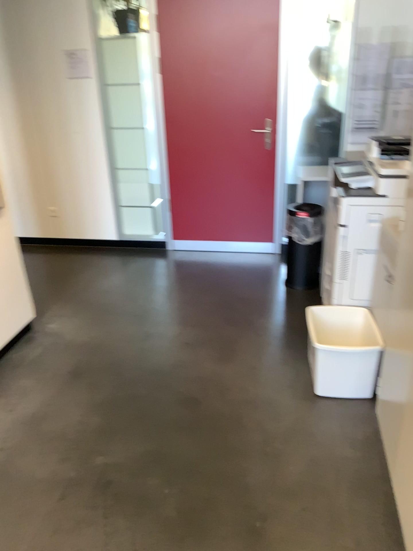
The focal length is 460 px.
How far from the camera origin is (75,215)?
4.39m

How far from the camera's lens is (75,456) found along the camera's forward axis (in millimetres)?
2012

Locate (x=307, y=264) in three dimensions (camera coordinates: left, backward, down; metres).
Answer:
(-0.75, -3.37, -0.03)

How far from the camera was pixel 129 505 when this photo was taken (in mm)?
1762

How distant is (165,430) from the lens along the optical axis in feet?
7.01

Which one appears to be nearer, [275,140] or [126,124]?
[275,140]

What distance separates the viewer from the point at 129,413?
226 centimetres

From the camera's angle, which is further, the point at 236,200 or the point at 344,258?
the point at 236,200

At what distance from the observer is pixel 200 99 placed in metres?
3.75

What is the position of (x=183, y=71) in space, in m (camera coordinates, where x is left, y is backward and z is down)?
(0.18, -3.70, -1.60)

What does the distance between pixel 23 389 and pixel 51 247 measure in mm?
2234

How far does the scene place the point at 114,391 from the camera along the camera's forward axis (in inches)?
95.2

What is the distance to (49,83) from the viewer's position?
393cm

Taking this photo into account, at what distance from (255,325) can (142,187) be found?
192 cm

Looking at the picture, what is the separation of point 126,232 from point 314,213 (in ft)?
6.30

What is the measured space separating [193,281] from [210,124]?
52.0 inches

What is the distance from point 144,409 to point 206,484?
564 mm

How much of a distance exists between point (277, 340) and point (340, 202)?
36.6 inches

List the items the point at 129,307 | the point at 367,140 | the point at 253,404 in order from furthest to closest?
the point at 367,140
the point at 129,307
the point at 253,404

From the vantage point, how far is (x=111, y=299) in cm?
341

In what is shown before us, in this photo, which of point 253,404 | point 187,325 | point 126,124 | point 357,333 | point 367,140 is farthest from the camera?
point 126,124

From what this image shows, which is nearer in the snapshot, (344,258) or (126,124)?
(344,258)

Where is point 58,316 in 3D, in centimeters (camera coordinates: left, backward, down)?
(102, -318, 33)
